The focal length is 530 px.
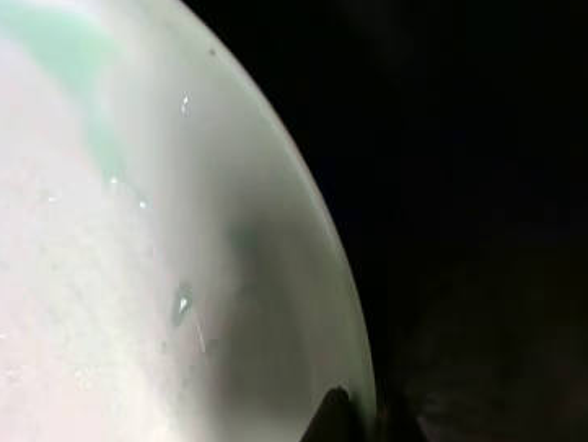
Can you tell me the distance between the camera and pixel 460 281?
0.131 m

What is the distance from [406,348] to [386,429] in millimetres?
60

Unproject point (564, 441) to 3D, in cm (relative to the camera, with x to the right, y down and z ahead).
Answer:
(7.3, 5.9, 13.2)

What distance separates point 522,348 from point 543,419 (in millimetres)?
21

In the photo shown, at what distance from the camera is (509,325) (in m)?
0.131

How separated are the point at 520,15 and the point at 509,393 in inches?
3.79

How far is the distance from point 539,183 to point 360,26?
5.9 cm

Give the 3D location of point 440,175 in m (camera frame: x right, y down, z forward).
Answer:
(0.037, -0.011, 0.129)

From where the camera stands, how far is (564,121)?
127 mm

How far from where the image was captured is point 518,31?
126mm

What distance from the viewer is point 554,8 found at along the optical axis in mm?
125

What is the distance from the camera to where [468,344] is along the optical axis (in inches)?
5.18

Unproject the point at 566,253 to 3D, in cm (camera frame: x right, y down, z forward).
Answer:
(7.1, 0.8, 13.0)

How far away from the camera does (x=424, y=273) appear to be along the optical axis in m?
0.130

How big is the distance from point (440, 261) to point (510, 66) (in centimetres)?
5.2

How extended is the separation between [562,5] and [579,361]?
91 millimetres

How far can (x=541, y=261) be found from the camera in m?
0.130

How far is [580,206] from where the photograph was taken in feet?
0.424
